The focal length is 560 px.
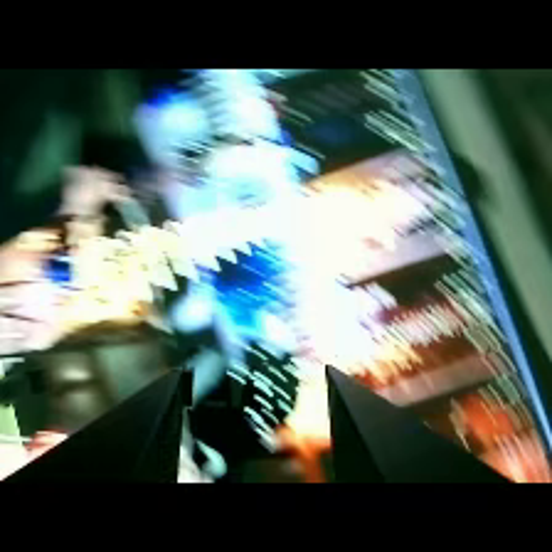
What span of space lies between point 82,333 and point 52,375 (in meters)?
0.03

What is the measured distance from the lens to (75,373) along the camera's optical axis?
1.042 ft

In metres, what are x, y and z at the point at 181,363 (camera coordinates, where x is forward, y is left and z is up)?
(0.319, 0.033, -0.032)

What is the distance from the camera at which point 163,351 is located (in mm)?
319

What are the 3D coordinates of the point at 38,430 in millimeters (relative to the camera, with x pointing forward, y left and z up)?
(313, 112, -68)

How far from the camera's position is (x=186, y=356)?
0.32 m

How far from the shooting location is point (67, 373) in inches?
12.49

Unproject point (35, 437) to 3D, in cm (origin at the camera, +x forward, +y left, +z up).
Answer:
(31.2, 11.3, -7.2)

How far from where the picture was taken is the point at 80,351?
31.9cm

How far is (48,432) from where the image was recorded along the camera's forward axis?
313mm

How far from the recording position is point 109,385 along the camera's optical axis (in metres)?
0.32

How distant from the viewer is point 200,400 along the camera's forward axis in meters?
0.32

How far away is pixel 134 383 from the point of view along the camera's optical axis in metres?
0.32
